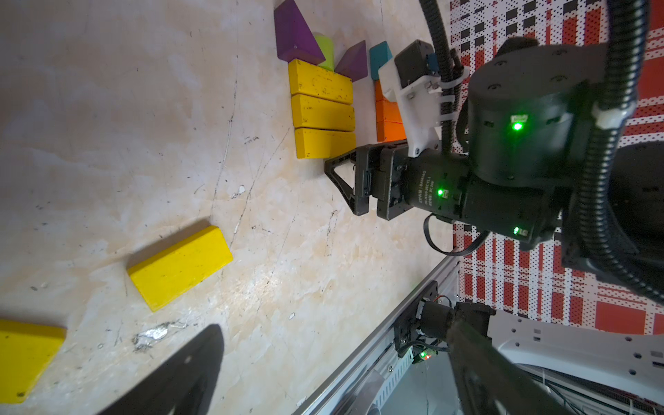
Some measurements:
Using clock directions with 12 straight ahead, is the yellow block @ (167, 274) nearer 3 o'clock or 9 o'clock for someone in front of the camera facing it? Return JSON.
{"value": "3 o'clock"}
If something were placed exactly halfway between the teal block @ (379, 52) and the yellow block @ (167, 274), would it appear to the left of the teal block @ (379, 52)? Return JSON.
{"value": "yes"}
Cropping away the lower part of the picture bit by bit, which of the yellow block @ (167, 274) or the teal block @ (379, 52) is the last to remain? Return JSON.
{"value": "the teal block"}
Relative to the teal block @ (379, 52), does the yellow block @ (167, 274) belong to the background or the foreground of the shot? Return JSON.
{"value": "the foreground"}
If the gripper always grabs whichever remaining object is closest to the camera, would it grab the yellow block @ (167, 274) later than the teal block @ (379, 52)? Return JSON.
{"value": "no"}
